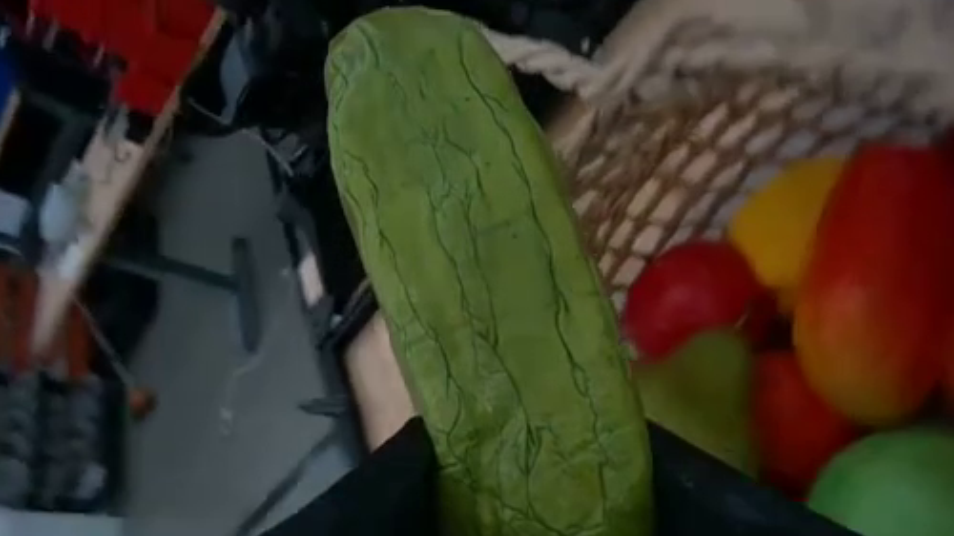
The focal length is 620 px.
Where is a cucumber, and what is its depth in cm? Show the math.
Position in the image: (495, 306)
Edges: (392, 340), (597, 281)
Apparent size = sqrt((597 - 392)^2 + (340 - 281)^2) = 213 px
True size: about 3.2 cm
Distance = focal length * true size / apparent size = 620 * 3.2 / 213 = 9.3 cm
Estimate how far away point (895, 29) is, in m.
0.156
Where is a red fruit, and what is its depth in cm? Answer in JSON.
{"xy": [699, 292], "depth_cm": 31.2}
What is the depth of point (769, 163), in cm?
33.2
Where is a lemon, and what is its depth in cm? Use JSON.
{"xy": [771, 231], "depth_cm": 30.9}
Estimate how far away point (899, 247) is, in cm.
23.8
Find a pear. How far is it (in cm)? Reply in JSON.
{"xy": [695, 386], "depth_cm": 26.8}
